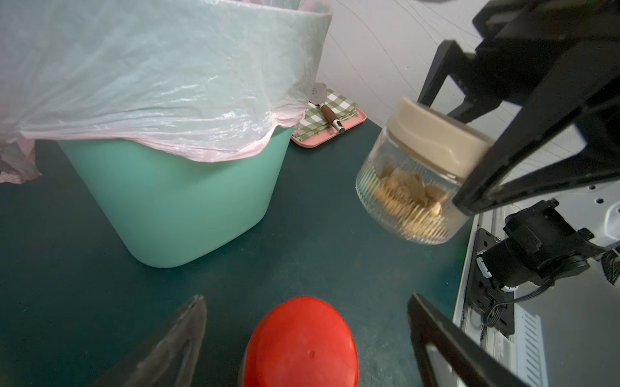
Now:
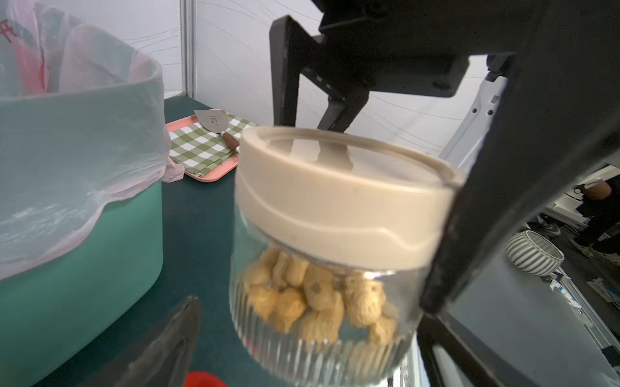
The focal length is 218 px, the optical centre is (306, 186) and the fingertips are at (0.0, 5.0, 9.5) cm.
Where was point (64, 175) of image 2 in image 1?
[258, 90]
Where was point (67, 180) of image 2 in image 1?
[259, 95]
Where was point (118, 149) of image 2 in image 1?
[292, 80]
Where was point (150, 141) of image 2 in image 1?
[307, 80]
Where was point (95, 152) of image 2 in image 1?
[279, 76]
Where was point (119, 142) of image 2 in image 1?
[293, 73]
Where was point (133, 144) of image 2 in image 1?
[300, 78]
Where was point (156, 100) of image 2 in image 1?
[323, 40]
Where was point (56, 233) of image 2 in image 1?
[244, 139]
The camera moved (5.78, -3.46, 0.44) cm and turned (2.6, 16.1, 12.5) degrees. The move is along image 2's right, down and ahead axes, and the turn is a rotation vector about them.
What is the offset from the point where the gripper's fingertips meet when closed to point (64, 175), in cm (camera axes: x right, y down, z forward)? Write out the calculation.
Match in image 1: (258, 90)
Lens distortion: small
Corrected for the turn = (258, 90) rotated by (-2.6, -16.1, -12.5) degrees = (168, 111)
Disparity in x = 168 - 64 = 104 px
Pixels from centre = 168 - 306 = -138 px
Depth = (focal length * move right - pixels from centre * move ahead) / disparity = (218 * 5.78 - (-138) * 0.44) / 104 = (1260.04 - (-60.72)) / 104 = 1320.76 / 104 = 12.7 cm
Right of the camera = (x - centre x) * depth / focal length = (64 - 306) * 12.7 / 218 = -14.1 cm
Down from the camera = (y - centre y) * depth / focal length = (175 - 186) * 12.7 / 218 = -0.6 cm
Offset = (right, down, depth) - fingertips = (-14.1, -0.6, 12.7) - (0.0, 5.0, 9.5) = (-14.1, -5.6, 3.2) cm
Between the fingers? no
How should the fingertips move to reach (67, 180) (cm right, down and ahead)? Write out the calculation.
Match in image 1: (259, 95)
Lens distortion: small
Corrected for the turn = (259, 95) rotated by (-2.6, -16.1, -12.5) degrees = (170, 117)
Disparity in x = 170 - 67 = 103 px
Pixels from centre = 170 - 306 = -136 px
Depth = (focal length * move right - pixels from centre * move ahead) / disparity = (218 * 5.78 - (-136) * 0.44) / 103 = (1260.04 - (-59.84)) / 103 = 1319.88 / 103 = 12.8 cm
Right of the camera = (x - centre x) * depth / focal length = (67 - 306) * 12.8 / 218 = -14.0 cm
Down from the camera = (y - centre y) * depth / focal length = (180 - 186) * 12.8 / 218 = -0.4 cm
Offset = (right, down, depth) - fingertips = (-14.0, -0.4, 12.8) - (0.0, 5.0, 9.5) = (-14.0, -5.4, 3.3) cm
Between the fingers? no
